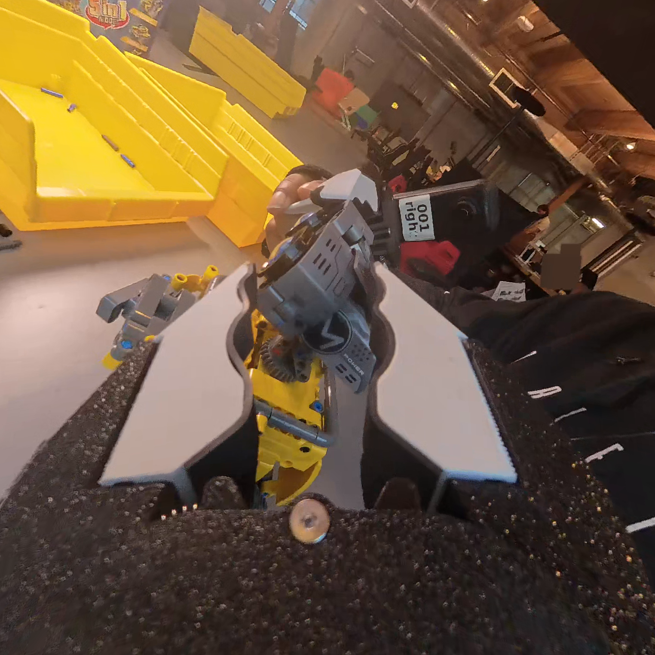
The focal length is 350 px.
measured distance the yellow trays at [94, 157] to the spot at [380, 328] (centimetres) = 47.7
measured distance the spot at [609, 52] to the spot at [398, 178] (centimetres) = 220.0
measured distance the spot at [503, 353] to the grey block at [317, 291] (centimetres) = 36.3
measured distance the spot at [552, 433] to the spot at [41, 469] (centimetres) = 9.8
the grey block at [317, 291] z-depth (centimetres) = 13.3
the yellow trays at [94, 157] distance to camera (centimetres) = 40.5
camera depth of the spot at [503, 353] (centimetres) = 42.3
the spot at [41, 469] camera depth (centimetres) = 6.4
